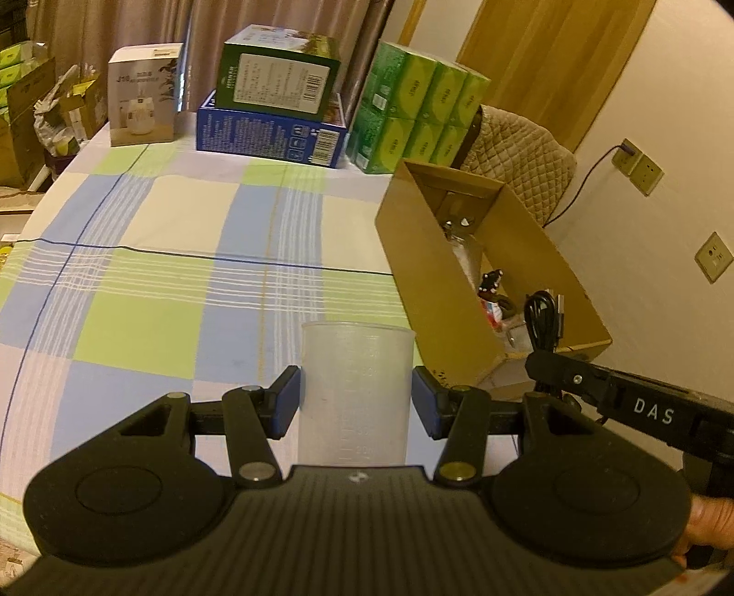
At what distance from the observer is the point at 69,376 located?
0.256m

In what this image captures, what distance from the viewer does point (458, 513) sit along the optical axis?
48 mm

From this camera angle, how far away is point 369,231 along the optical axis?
0.550 meters

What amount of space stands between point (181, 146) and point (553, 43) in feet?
2.975

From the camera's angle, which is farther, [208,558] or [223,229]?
[223,229]

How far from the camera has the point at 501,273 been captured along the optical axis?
53.1 cm

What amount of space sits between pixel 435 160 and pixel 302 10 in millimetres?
1051

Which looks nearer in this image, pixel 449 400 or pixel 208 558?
pixel 208 558

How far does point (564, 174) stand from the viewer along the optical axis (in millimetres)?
860

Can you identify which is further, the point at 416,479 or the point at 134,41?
the point at 134,41

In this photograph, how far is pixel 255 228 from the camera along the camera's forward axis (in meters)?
0.479

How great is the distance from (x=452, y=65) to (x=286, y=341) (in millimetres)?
593

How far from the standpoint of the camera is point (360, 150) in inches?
25.84

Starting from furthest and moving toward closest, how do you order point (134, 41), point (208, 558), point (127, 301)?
point (134, 41)
point (127, 301)
point (208, 558)

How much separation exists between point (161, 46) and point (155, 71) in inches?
3.27

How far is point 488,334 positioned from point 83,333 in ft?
1.405

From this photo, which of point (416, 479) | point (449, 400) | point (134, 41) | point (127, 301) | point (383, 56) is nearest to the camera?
point (416, 479)

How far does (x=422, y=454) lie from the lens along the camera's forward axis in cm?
33.1

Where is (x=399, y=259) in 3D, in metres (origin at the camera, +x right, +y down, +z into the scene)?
(0.059, -0.044, 0.476)

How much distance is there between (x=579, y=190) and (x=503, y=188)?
54.4cm

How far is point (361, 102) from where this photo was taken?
0.611m

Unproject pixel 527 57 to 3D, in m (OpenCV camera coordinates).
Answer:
(0.424, -0.584, 0.628)

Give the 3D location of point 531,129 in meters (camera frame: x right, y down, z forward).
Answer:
(0.468, -0.435, 0.761)
